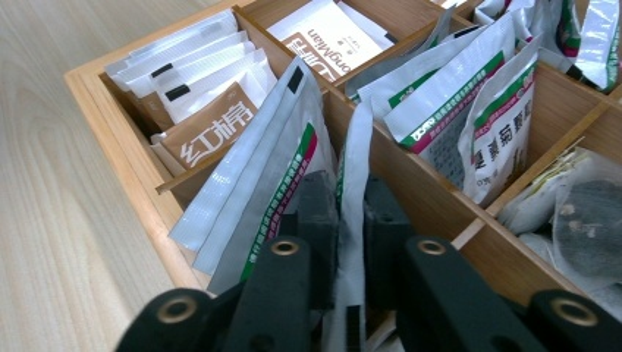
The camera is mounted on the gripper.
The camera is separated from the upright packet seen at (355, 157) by 8 cm.
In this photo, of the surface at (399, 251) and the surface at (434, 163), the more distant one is the surface at (434, 163).
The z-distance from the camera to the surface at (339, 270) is 8 cm.
